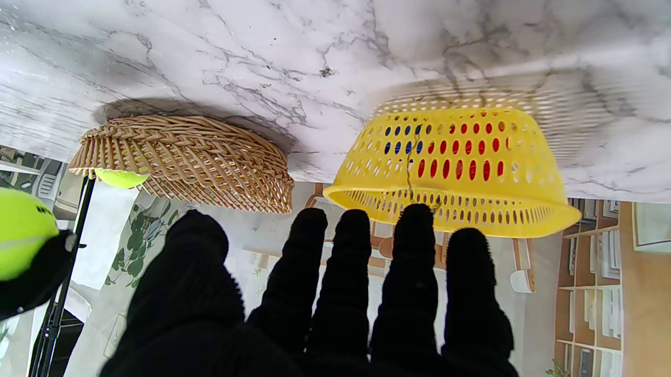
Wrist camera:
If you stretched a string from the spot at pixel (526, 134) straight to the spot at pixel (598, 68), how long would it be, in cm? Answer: 4.2 cm
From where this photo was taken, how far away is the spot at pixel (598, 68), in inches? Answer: 5.5 in
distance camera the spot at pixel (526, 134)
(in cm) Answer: 16.5 cm
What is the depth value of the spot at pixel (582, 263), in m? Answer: 0.627 m
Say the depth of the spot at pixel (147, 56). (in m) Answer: 0.202 m
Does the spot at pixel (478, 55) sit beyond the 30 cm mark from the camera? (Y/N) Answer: N
